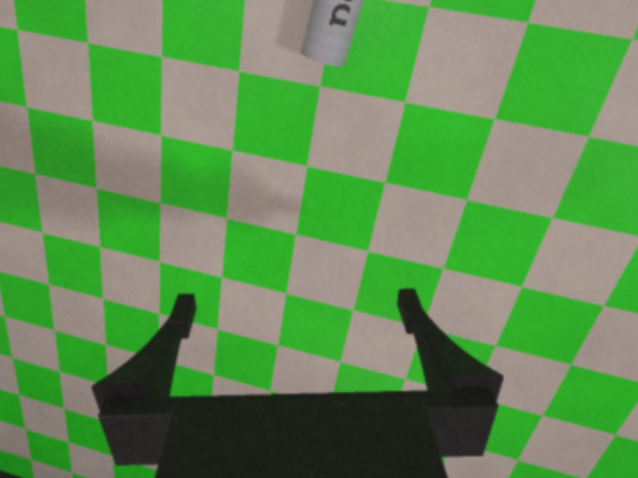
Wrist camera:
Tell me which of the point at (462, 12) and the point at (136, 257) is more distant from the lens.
the point at (136, 257)
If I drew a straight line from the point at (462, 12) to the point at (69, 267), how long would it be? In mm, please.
247 millimeters
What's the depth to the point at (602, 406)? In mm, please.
236 millimeters
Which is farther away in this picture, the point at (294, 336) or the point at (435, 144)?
the point at (294, 336)
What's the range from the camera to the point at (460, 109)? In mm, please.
180 millimeters
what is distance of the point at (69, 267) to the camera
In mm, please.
255 millimeters
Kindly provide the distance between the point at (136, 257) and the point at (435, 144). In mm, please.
171 millimeters
